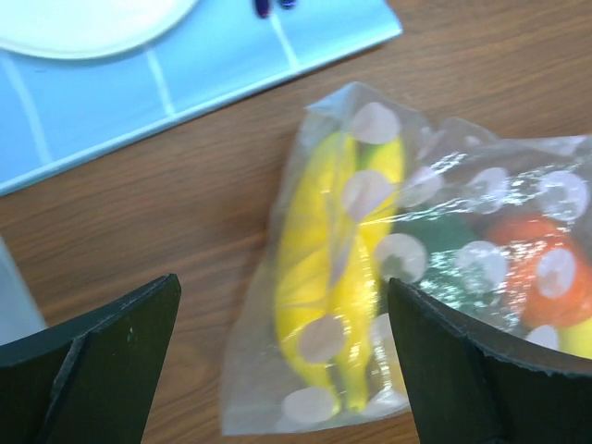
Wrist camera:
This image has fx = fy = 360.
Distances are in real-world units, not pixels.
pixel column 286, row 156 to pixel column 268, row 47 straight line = 70 millimeters.
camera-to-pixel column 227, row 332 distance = 271 millimeters.
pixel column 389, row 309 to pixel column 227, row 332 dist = 164 millimeters.
